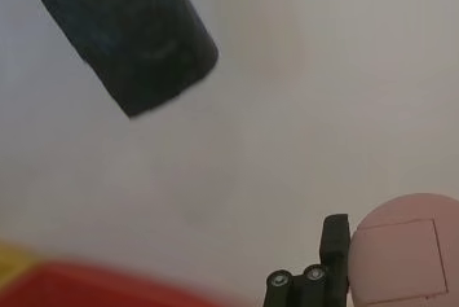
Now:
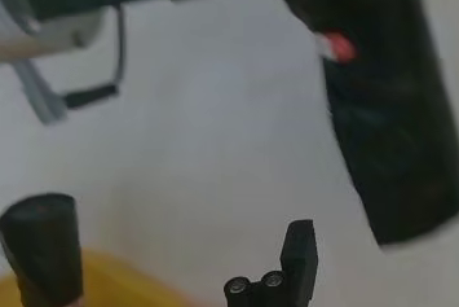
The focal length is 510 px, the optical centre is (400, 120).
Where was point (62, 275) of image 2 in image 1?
out of view
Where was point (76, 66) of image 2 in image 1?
out of view
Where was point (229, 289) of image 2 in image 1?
on the gripper
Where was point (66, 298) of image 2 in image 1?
out of view
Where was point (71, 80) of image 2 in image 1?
out of view
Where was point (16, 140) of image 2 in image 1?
out of view
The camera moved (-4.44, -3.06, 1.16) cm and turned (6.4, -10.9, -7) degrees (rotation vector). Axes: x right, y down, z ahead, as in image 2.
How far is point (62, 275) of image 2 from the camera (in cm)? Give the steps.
In image 1: out of view, so can't triangulate
Depth by eye ~ 41.1 cm
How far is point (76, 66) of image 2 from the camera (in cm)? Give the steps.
In image 1: out of view, so can't triangulate
Depth by eye ~ 46.5 cm
